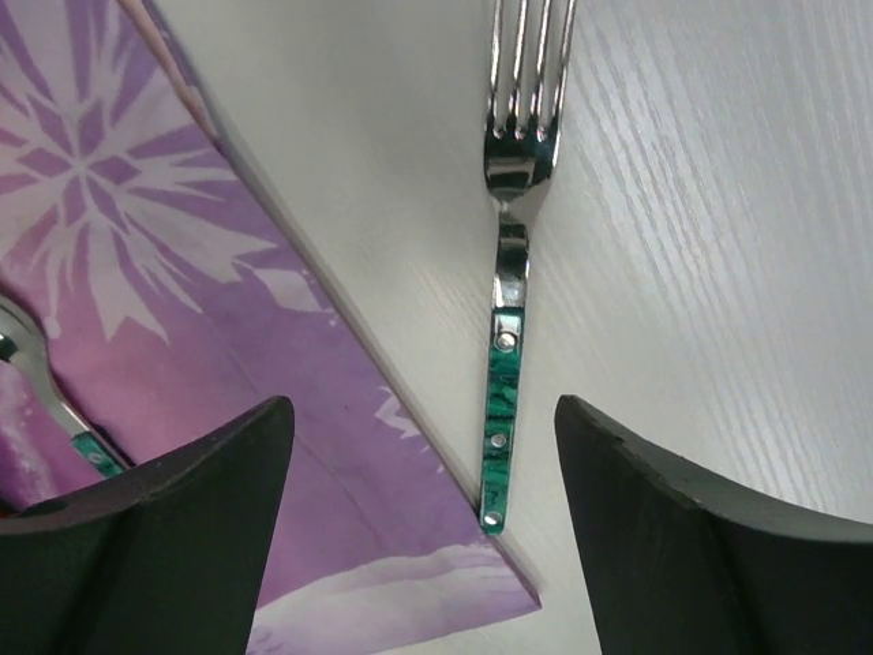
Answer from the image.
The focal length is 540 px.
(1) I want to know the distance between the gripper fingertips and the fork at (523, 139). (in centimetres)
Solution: 9.0 cm
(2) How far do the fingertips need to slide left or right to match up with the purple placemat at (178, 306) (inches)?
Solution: Left 3.8 in
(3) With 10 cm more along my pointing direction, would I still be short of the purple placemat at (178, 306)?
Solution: No
